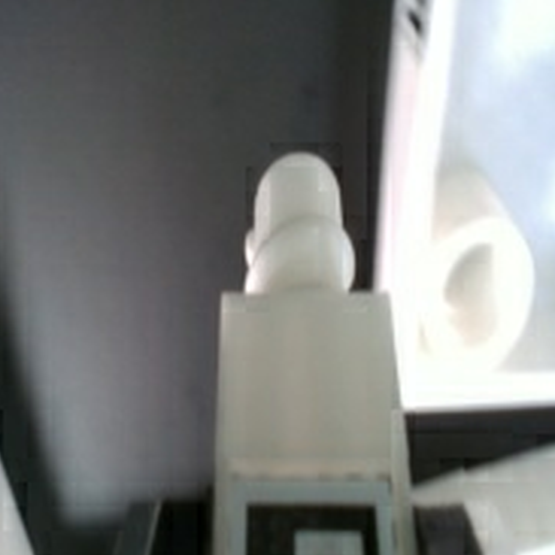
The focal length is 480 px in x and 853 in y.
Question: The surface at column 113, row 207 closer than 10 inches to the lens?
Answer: Yes.

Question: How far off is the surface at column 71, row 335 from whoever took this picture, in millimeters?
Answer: 194 millimeters.

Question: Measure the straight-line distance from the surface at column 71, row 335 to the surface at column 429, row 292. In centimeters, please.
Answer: 13.8 centimeters.

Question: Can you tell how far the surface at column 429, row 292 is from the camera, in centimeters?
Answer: 15.4 centimeters.

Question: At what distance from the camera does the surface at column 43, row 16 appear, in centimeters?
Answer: 15.9 centimeters.

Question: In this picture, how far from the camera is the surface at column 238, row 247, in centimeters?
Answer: 18.4 centimeters.

